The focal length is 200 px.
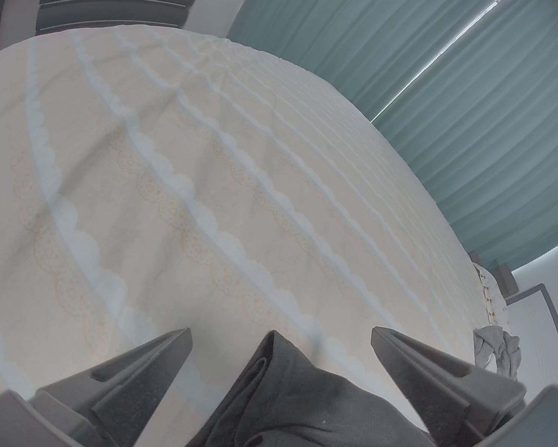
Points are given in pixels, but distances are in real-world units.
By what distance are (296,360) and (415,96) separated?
1.539 metres

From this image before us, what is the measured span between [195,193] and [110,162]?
0.233 ft

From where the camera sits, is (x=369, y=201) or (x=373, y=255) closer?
(x=373, y=255)

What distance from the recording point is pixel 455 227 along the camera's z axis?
3.789 ft

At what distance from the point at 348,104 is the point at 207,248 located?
105.4cm

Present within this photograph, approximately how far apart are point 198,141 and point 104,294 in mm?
151

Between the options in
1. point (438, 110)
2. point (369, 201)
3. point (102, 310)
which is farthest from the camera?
point (438, 110)

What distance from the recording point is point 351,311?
167 millimetres

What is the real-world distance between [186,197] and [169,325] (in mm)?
89

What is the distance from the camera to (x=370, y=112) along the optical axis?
119.6 cm

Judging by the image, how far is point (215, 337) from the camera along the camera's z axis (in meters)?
0.099

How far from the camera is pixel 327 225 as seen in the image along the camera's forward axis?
8.46 inches

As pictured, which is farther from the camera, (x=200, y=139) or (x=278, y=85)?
(x=278, y=85)

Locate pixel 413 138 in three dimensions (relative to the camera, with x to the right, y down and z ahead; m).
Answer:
(0.903, -0.583, 1.115)

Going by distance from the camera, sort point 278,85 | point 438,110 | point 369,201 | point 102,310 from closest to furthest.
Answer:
point 102,310 → point 369,201 → point 278,85 → point 438,110

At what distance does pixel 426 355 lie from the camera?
0.174 feet

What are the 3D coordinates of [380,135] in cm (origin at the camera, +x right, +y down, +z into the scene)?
(52.7, -46.8, 91.6)

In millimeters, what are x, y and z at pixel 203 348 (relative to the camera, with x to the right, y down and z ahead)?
(-42, 69, 93)

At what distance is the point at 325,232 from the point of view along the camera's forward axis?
8.10 inches

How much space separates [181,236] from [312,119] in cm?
37.8

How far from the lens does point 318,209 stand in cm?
22.2

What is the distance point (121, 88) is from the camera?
15.6cm

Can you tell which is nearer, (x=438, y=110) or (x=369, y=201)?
(x=369, y=201)
